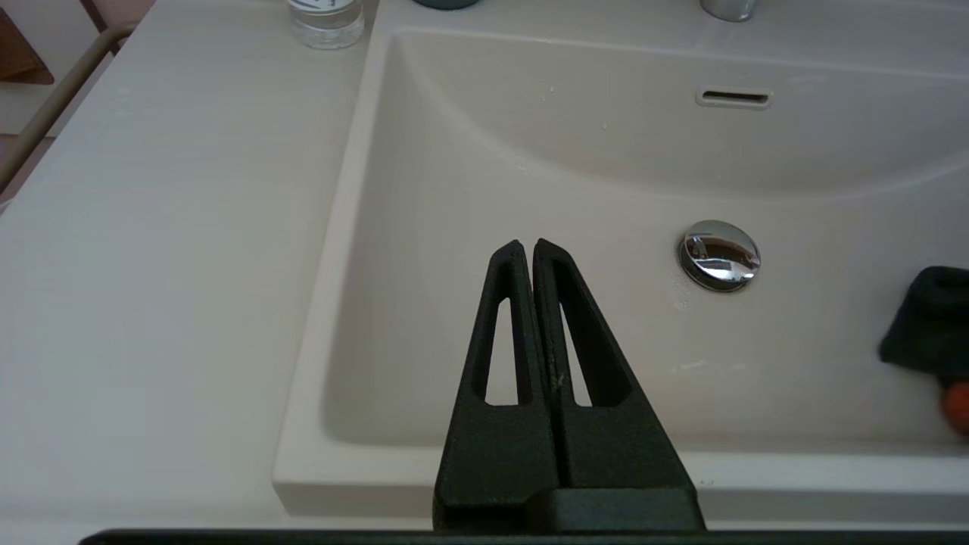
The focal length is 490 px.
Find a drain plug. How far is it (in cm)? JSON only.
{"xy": [720, 253], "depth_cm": 43.1}
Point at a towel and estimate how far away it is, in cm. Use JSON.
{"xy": [927, 322], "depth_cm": 38.6}
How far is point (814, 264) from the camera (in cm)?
43.5
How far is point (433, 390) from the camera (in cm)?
31.4
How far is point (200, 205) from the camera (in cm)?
34.5
